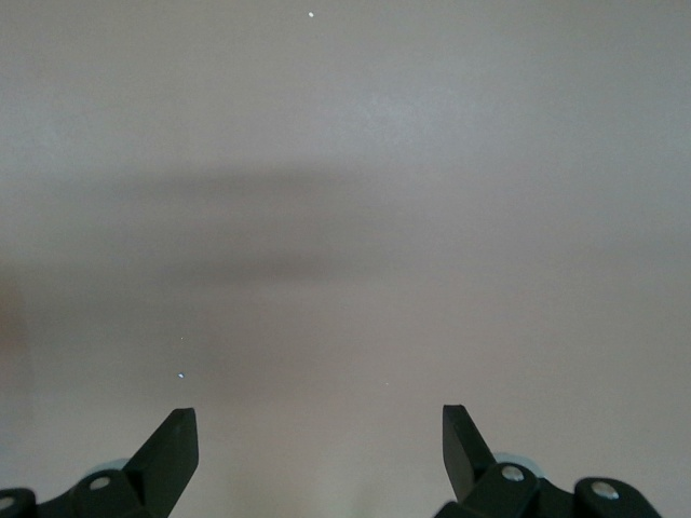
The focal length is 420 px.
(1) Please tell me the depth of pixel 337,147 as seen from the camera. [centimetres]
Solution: Maybe 49.6cm.
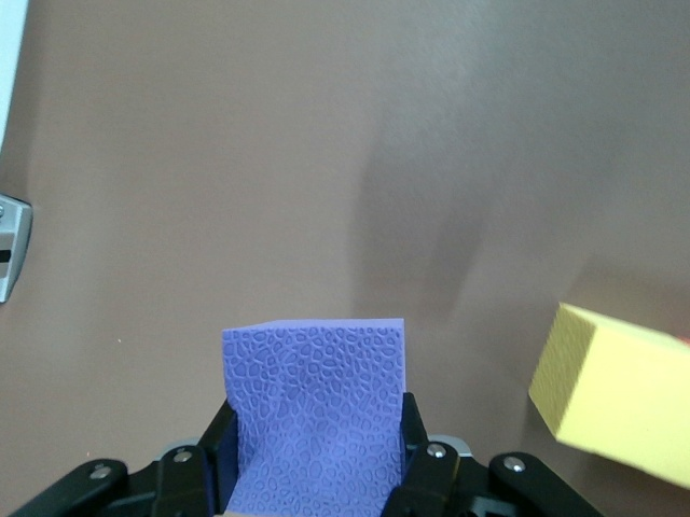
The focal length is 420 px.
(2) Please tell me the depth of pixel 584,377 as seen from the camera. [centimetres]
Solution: Maybe 19.7cm.
